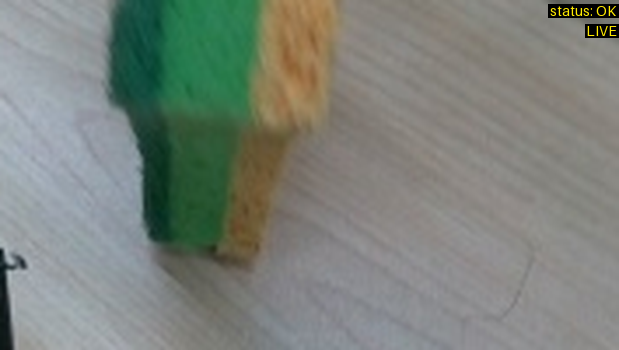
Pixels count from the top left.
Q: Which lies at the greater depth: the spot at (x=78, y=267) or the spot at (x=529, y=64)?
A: The spot at (x=529, y=64).
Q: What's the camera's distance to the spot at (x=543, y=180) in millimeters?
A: About 188 mm.
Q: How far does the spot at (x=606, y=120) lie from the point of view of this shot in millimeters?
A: About 195 mm.
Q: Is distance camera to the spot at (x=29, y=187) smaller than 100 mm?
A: No.
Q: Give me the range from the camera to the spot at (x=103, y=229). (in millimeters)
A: About 171 mm.
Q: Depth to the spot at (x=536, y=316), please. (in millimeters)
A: About 175 mm.
